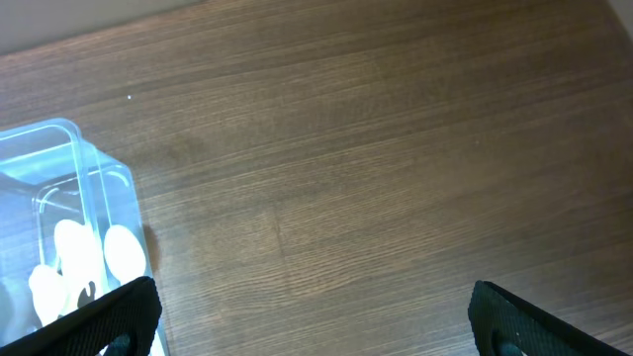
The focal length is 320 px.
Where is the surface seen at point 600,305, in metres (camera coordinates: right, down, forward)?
(0.293, 0.131, 0.324)

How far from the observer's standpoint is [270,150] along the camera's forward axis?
36.6cm

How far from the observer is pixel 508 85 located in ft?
1.257

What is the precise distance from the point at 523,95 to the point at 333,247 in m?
0.290

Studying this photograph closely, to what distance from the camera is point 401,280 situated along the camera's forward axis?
332 mm

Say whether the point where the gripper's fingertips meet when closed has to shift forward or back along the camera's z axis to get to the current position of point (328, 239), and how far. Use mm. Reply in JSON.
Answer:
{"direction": "forward", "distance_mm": 247}

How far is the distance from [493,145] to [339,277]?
229mm

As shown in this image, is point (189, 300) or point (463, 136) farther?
point (463, 136)

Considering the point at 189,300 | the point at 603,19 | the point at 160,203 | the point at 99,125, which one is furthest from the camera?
the point at 603,19

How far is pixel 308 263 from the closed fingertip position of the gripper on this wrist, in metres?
0.248

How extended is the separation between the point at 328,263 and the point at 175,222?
172 millimetres

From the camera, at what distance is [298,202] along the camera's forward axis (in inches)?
13.84

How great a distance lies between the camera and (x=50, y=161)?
12.41 inches

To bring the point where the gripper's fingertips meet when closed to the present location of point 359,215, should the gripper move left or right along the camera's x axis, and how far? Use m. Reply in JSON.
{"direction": "right", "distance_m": 0.050}

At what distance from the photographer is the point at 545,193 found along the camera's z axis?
35.2 cm

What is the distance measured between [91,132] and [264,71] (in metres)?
0.215

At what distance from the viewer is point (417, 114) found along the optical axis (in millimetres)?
375

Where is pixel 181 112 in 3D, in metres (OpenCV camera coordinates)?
(-0.156, -0.076, 0.378)

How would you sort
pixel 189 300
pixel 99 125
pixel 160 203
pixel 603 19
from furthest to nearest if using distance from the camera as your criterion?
pixel 603 19, pixel 99 125, pixel 160 203, pixel 189 300

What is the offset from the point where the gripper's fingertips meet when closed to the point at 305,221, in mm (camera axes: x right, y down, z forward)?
(-9, 13, 252)

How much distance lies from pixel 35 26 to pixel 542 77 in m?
0.612

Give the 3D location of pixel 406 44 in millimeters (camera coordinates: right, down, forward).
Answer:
(116, -165, 397)

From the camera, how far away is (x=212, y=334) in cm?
32.1

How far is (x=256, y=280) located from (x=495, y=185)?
0.917 feet

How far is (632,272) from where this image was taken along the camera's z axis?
0.332 meters

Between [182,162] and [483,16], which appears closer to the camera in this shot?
[182,162]

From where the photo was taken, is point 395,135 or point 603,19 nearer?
point 395,135
